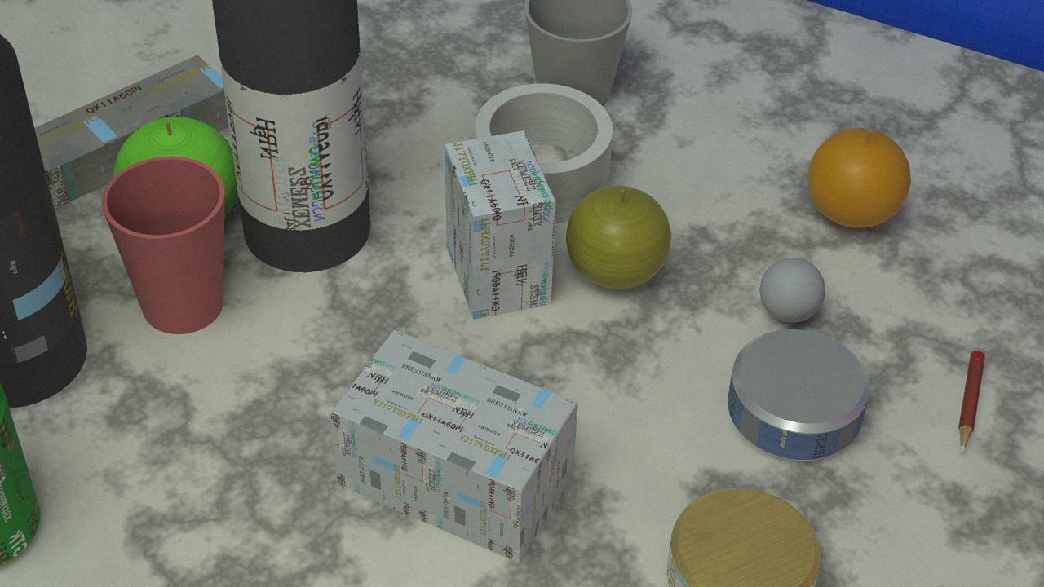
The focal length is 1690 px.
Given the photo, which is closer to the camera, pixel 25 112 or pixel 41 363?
pixel 25 112

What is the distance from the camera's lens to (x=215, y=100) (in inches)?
48.07

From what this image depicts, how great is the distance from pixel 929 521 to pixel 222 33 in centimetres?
51.7

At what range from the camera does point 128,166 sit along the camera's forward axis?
42.01 inches

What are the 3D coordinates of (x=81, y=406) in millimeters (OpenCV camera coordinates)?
(-276, 71, 1057)

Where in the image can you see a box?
[454, 443]

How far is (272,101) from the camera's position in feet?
3.398

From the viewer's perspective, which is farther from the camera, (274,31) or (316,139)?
(316,139)

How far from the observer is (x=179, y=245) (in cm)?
103.2

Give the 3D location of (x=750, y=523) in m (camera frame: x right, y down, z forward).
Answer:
(0.131, 0.131, 0.963)

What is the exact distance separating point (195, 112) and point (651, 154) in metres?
0.332

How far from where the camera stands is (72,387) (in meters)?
1.068

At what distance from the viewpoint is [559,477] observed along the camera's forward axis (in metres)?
1.000

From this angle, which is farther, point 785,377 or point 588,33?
point 588,33

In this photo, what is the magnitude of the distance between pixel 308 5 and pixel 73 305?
0.797 feet

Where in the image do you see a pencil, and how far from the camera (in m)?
[971,397], 1.066 m

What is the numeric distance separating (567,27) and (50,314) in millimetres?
461

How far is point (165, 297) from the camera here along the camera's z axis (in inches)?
42.13

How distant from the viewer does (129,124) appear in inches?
46.88
